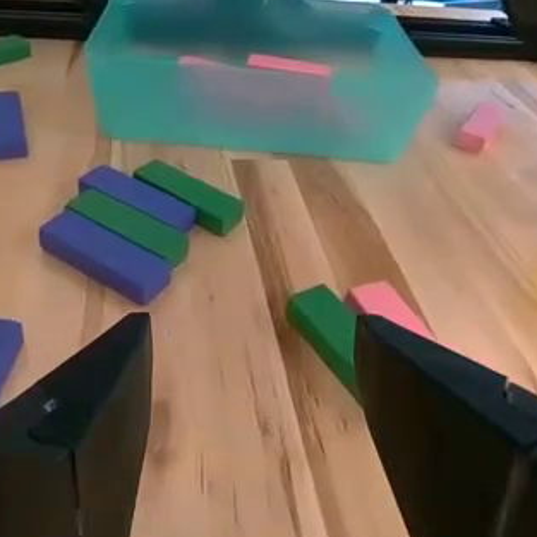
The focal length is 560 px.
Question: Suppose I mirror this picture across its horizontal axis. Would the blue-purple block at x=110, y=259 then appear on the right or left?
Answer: left

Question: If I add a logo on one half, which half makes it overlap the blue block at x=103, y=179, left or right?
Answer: left

